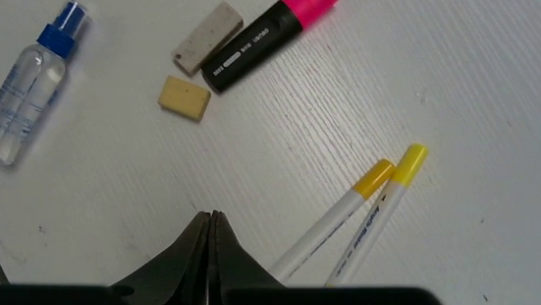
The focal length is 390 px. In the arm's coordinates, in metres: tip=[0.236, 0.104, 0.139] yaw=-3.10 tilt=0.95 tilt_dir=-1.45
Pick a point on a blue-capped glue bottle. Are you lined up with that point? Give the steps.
Blue-capped glue bottle: at (27, 91)
Going straight down, the gripper lands at: (236, 213)
Offset right in the image ~ -0.149 m
Offset up in the image ~ 0.084 m
Image right, in the arm's axes = (cos(yaw), sin(yaw)) = (cos(-3.10), sin(-3.10)) = (-0.999, -0.042)
Image up, in the arm's axes = (-sin(yaw), cos(yaw)) = (0.042, -0.999)
Move = offset right * image right + offset up * image up = -0.149 * (-0.999, -0.042) + 0.084 * (0.042, -0.999) = (0.152, -0.078) m
New position = tip + move = (0.236, 0.104) + (0.152, -0.078) = (0.388, 0.026) m
Distance to move = sqrt(0.152**2 + (-0.078)**2) = 0.171 m
Lined up (within 0.02 m)? 0.171 >= 0.02, so no
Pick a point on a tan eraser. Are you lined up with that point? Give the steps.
Tan eraser: at (184, 98)
Going straight down, the gripper lands at: (236, 213)
Offset right in the image ~ -0.037 m
Offset up in the image ~ 0.080 m
Image right, in the arm's axes = (cos(yaw), sin(yaw)) = (cos(-3.10), sin(-3.10)) = (-0.999, -0.042)
Image up, in the arm's axes = (-sin(yaw), cos(yaw)) = (0.042, -0.999)
Move = offset right * image right + offset up * image up = -0.037 * (-0.999, -0.042) + 0.080 * (0.042, -0.999) = (0.040, -0.078) m
New position = tip + move = (0.236, 0.104) + (0.040, -0.078) = (0.276, 0.026) m
Distance to move = sqrt(0.040**2 + (-0.078)**2) = 0.088 m
Lined up (within 0.02 m)? 0.088 >= 0.02, so no
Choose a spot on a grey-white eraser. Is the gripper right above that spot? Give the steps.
Grey-white eraser: at (223, 23)
Going straight down, the gripper lands at: (236, 213)
Offset right in the image ~ -0.009 m
Offset up in the image ~ 0.134 m
Image right, in the arm's axes = (cos(yaw), sin(yaw)) = (cos(-3.10), sin(-3.10)) = (-0.999, -0.042)
Image up, in the arm's axes = (-sin(yaw), cos(yaw)) = (0.042, -0.999)
Move = offset right * image right + offset up * image up = -0.009 * (-0.999, -0.042) + 0.134 * (0.042, -0.999) = (0.015, -0.133) m
New position = tip + move = (0.236, 0.104) + (0.015, -0.133) = (0.251, -0.029) m
Distance to move = sqrt(0.015**2 + (-0.133)**2) = 0.134 m
Lined up (within 0.02 m)? 0.134 >= 0.02, so no
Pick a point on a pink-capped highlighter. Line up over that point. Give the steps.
Pink-capped highlighter: at (310, 1)
Going straight down, the gripper lands at: (236, 213)
Offset right in the image ~ 0.051 m
Offset up in the image ~ 0.145 m
Image right, in the arm's axes = (cos(yaw), sin(yaw)) = (cos(-3.10), sin(-3.10)) = (-0.999, -0.042)
Image up, in the arm's axes = (-sin(yaw), cos(yaw)) = (0.042, -0.999)
Move = offset right * image right + offset up * image up = 0.051 * (-0.999, -0.042) + 0.145 * (0.042, -0.999) = (-0.045, -0.147) m
New position = tip + move = (0.236, 0.104) + (-0.045, -0.147) = (0.191, -0.043) m
Distance to move = sqrt((-0.045)**2 + (-0.147)**2) = 0.154 m
Already lined up (within 0.02 m)? 0.154 >= 0.02, so no
